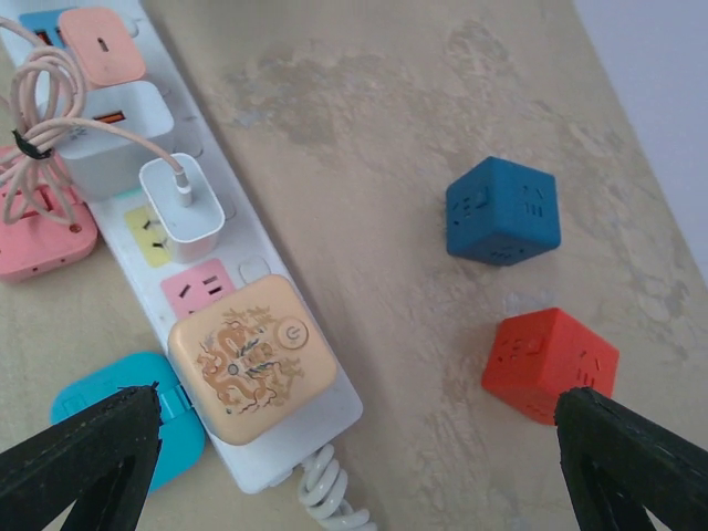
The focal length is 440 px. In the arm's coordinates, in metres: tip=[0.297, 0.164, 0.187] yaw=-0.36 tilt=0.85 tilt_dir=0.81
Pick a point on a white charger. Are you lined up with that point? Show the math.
White charger: pixel (190, 229)
Spot straight below the gripper: (272, 407)
Gap right in the picture ≈ -0.037 m
Gap up in the picture ≈ 0.075 m
Picture right, in the arm's axes = (cos(yaw), sin(yaw)) = (cos(-0.36), sin(-0.36)) = (0.936, -0.352)
Picture up, in the arm's axes = (-sin(yaw), cos(yaw)) = (0.352, 0.936)
Move = gap right × picture right + gap up × picture up = -0.037 × (0.936, -0.352) + 0.075 × (0.352, 0.936) = (-0.008, 0.083) m
Goal = tip + move = (0.297, 0.164) + (-0.008, 0.083) = (0.289, 0.247) m
Length of the move = √((-0.008)² + 0.083²) = 0.083 m
Lined up (within 0.02 m)? 0.083 ≥ 0.02, so no
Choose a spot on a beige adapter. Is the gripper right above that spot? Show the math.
Beige adapter: pixel (251, 356)
Spot straight below the gripper: (272, 407)
Gap right in the picture ≈ -0.009 m
Gap up in the picture ≈ 0.019 m
Picture right, in the arm's axes = (cos(yaw), sin(yaw)) = (cos(-0.36), sin(-0.36)) = (0.936, -0.352)
Picture up, in the arm's axes = (-sin(yaw), cos(yaw)) = (0.352, 0.936)
Move = gap right × picture right + gap up × picture up = -0.009 × (0.936, -0.352) + 0.019 × (0.352, 0.936) = (-0.002, 0.021) m
Goal = tip + move = (0.297, 0.164) + (-0.002, 0.021) = (0.295, 0.185) m
Length of the move = √((-0.002)² + 0.021²) = 0.021 m
Lined up (within 0.02 m)? 0.021 ≥ 0.02, so no
